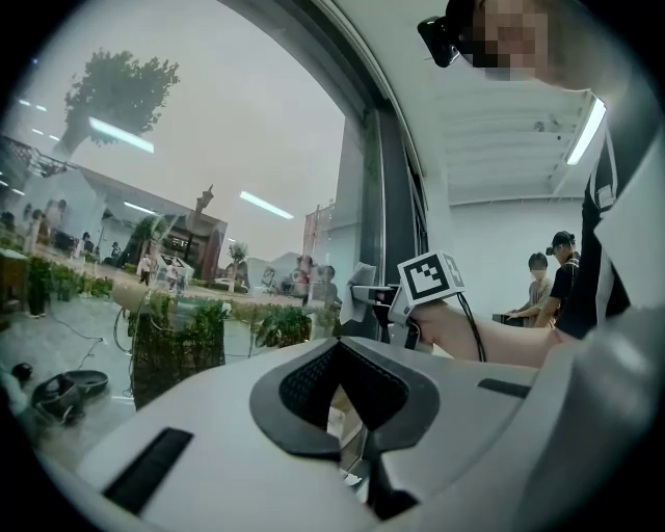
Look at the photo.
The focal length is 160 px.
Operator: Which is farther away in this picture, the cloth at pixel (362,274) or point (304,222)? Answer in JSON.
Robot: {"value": "point (304,222)"}
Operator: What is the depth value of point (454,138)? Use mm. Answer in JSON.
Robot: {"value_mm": 1171}
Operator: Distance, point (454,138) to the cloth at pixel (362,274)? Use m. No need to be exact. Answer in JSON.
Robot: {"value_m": 2.04}
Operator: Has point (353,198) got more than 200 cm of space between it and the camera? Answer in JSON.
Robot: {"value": false}
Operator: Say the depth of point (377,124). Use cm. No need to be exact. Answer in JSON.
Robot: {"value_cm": 80}
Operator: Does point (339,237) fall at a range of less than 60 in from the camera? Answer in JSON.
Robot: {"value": true}
